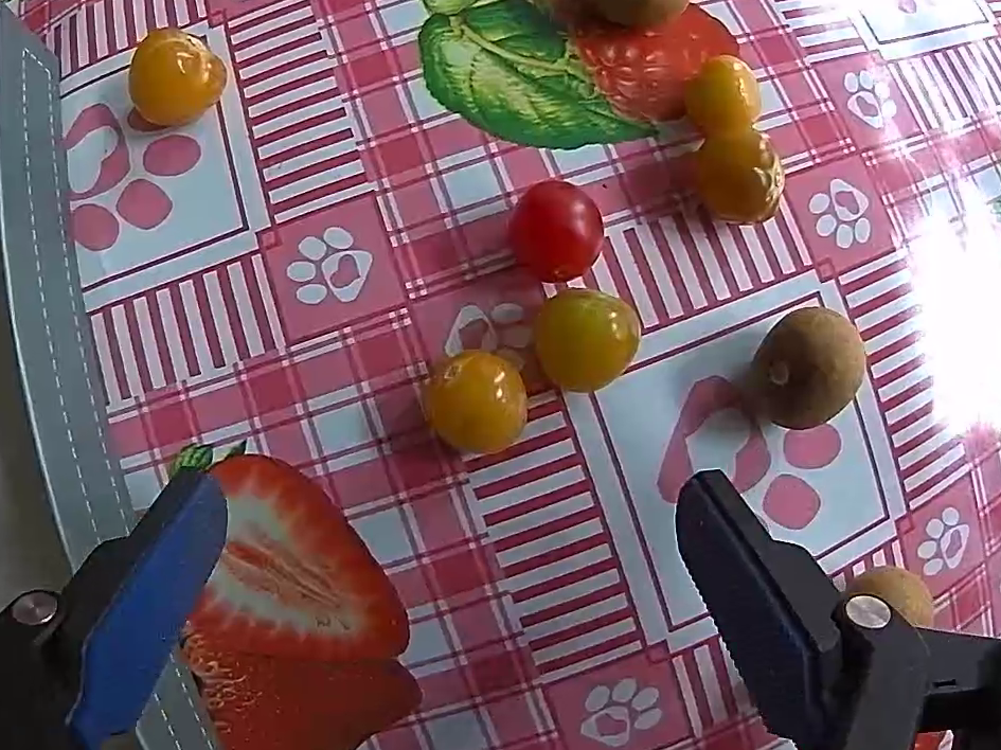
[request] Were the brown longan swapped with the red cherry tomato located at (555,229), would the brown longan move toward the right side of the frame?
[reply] no
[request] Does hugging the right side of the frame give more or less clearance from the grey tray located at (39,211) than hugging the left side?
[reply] more
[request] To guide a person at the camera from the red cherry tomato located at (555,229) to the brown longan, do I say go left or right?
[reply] right
